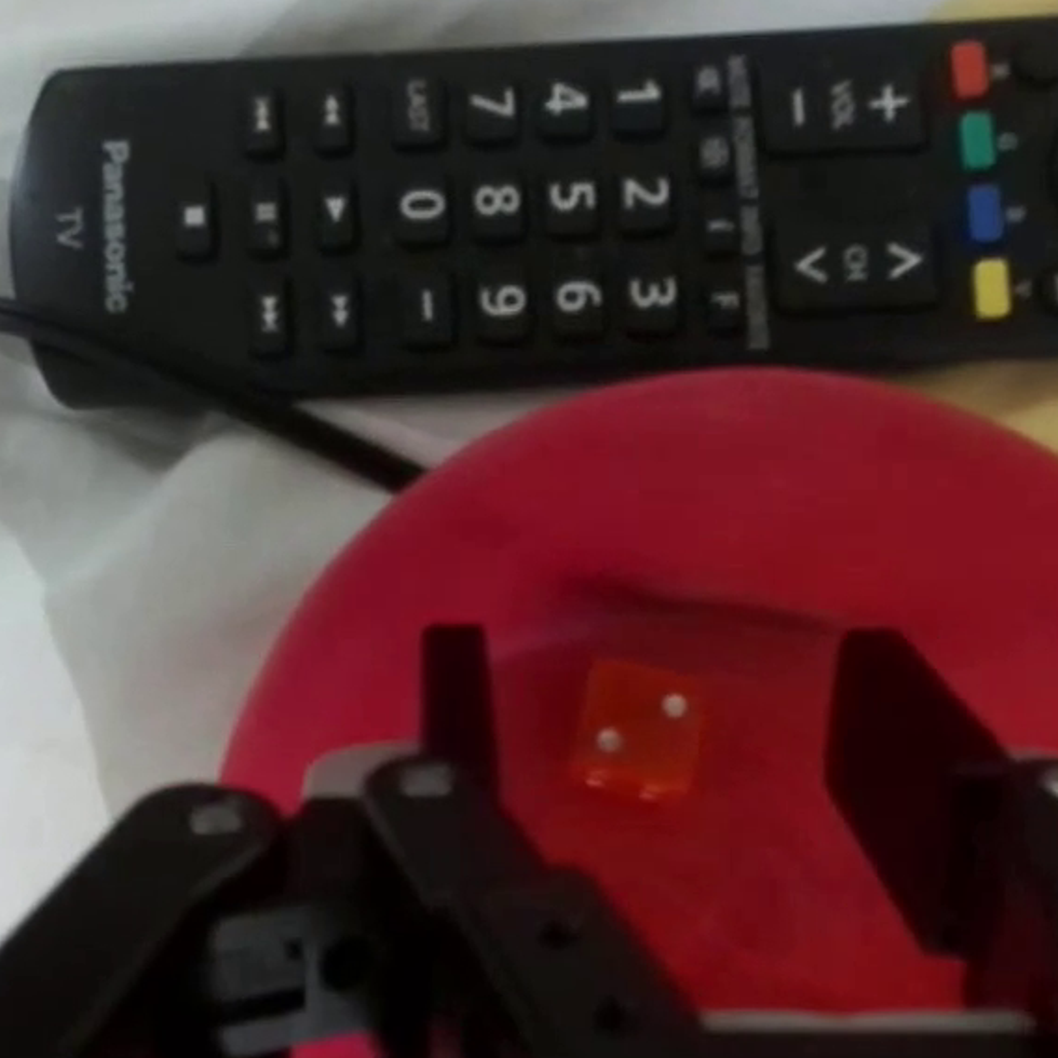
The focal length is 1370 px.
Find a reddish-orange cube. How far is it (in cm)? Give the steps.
Pixel: (645, 710)
Opposite edges: (626, 795), (654, 670)
Apparent size = sqrt((654 - 626)^2 + (795 - 670)^2) = 128 px
True size ≈ 1.8 cm
Distance from the camera = focal length * true size / apparent size = 1370 * 1.8 / 128 = 19.3 cm
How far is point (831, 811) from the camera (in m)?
0.19
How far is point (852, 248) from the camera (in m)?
0.19
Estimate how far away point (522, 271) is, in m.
0.19
